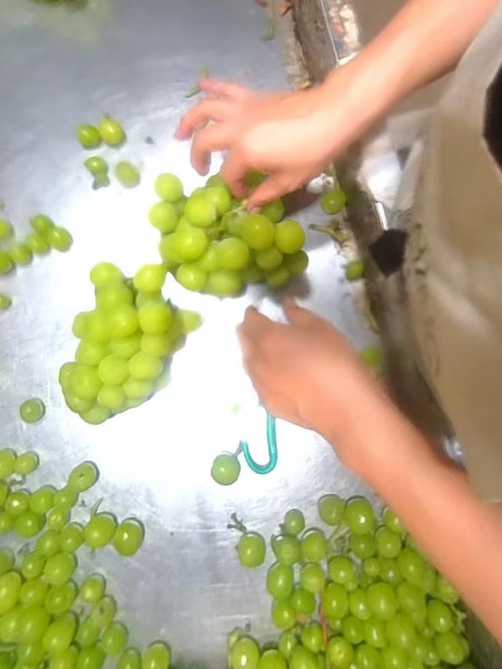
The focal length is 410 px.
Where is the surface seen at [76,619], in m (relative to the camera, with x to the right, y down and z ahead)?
(-0.165, 0.264, 0.429)

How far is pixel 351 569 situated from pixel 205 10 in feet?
2.097

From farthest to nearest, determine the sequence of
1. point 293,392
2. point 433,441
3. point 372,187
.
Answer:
point 372,187 > point 293,392 > point 433,441

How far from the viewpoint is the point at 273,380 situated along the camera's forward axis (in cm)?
30.6

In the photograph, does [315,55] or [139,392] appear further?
[315,55]

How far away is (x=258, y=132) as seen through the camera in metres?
0.304

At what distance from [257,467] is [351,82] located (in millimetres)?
352

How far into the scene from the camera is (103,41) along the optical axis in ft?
1.519

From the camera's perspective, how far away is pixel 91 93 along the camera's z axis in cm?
46.2

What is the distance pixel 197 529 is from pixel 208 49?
0.533 meters

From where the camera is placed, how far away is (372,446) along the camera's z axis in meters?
0.272

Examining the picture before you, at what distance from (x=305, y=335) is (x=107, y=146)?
0.325 meters

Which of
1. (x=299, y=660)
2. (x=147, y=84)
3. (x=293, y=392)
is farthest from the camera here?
(x=147, y=84)

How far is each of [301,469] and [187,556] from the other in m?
0.140

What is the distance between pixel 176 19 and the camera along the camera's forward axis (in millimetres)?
460

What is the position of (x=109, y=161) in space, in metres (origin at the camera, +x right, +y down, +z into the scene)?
(-0.159, -0.196, 0.439)

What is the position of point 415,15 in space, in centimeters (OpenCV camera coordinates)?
(11.8, -22.8, 26.9)

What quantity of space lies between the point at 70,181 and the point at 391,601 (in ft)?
1.770

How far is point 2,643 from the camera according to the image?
1.399ft

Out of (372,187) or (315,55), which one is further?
(315,55)

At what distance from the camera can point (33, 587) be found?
419mm

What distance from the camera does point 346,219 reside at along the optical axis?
1.471ft

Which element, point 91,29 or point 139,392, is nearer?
point 139,392
